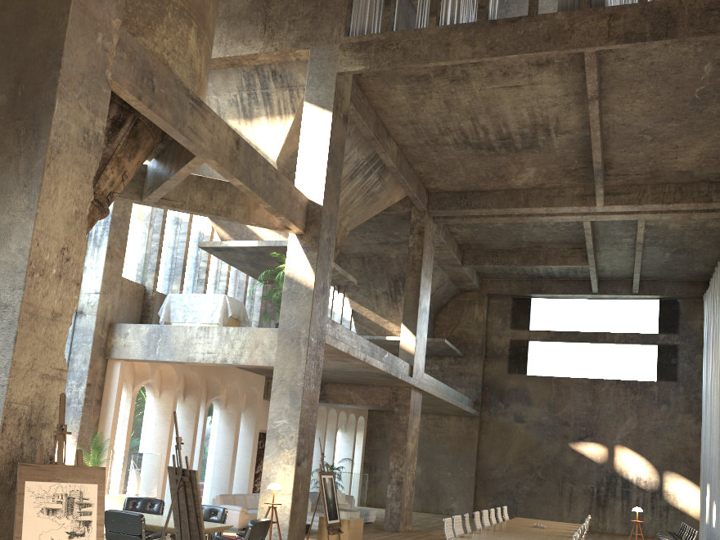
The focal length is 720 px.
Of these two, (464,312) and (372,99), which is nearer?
(372,99)

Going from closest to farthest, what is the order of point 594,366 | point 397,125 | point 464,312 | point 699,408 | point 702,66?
1. point 702,66
2. point 397,125
3. point 699,408
4. point 464,312
5. point 594,366

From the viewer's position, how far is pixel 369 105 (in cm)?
1595

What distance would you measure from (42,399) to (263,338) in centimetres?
729

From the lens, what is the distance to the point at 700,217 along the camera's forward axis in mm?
18855

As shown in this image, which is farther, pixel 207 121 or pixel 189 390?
pixel 189 390

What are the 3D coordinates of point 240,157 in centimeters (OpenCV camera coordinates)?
(-177, -164, 1092)

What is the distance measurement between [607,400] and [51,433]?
77.6 ft

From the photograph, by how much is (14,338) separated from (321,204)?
25.7 ft

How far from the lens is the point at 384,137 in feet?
55.4

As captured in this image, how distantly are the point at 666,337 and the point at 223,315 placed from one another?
1834 centimetres

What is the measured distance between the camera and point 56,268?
622cm

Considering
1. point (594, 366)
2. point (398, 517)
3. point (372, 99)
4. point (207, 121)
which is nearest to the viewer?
point (207, 121)

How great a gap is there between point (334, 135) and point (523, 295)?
16643mm

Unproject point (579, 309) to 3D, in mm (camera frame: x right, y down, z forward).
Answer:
(17106, 3094, 55792)

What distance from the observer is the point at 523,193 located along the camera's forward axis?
1962 cm

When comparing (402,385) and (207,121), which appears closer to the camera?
(207,121)

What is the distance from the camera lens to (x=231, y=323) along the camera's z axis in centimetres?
1475

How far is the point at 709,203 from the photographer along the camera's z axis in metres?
17.9

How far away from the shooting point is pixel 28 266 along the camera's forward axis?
19.5 ft

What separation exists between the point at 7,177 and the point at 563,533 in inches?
451

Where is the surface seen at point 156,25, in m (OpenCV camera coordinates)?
(-2.51, -2.99, 9.33)

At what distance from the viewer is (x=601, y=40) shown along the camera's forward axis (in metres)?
12.2
